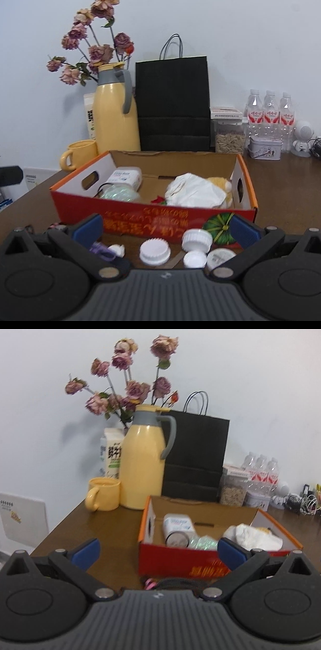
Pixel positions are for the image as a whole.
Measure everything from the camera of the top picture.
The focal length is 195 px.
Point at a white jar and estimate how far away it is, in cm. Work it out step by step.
Pixel: (126, 177)
Endpoints: (112, 172), (142, 180)
Apparent span = √((142 - 112)² + (180 - 172)²) = 31 px
True span ≈ 6.7 cm
Distance from the camera = focal length × true span / apparent span = 195 × 6.7 / 31 = 42.1 cm
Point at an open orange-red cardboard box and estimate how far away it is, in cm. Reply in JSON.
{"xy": [155, 219], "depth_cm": 25.7}
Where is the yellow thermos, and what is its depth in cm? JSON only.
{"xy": [116, 114], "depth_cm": 52.8}
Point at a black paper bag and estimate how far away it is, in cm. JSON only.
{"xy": [173, 103], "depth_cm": 62.0}
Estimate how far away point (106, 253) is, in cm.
19.8
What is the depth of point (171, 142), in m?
0.66
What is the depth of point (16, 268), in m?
0.04
